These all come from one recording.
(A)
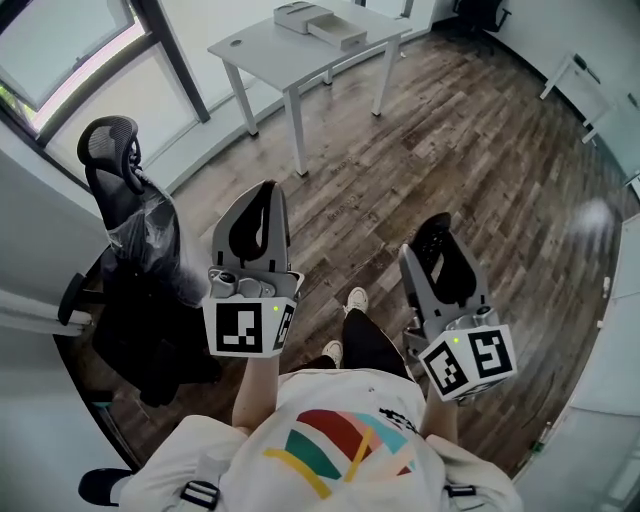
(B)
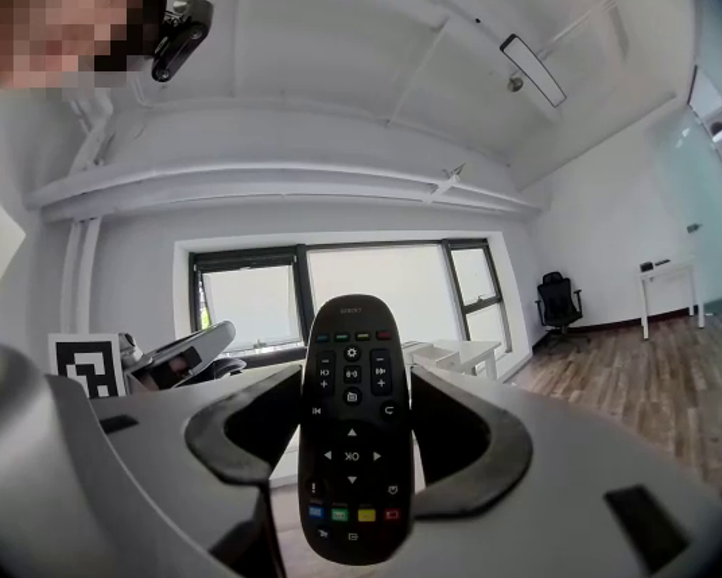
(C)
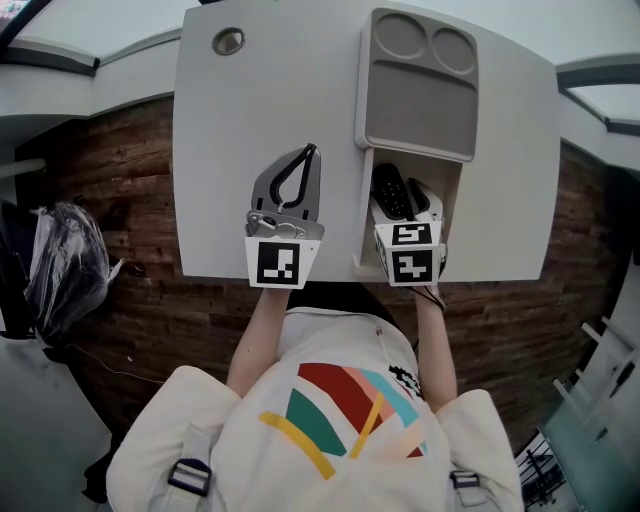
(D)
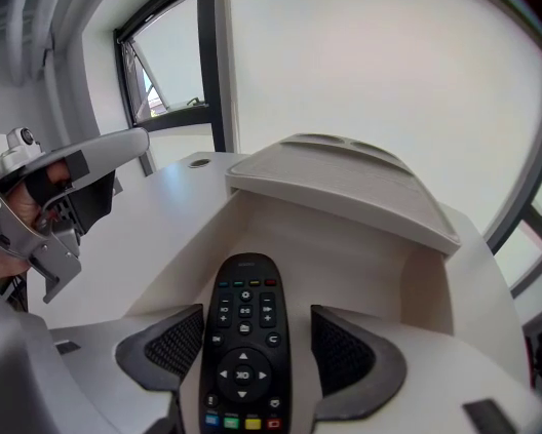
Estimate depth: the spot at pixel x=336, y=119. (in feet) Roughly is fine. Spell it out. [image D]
two feet
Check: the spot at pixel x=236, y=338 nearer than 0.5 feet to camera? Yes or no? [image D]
yes
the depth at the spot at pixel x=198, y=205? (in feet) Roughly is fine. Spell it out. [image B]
four feet
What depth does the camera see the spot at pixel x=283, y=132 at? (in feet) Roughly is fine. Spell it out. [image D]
two feet
